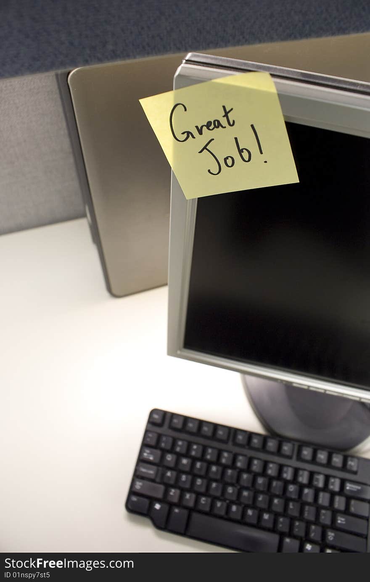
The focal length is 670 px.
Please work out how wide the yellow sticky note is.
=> Probably around 8.2 cm.
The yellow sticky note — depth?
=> Its depth is about 44.0 cm.
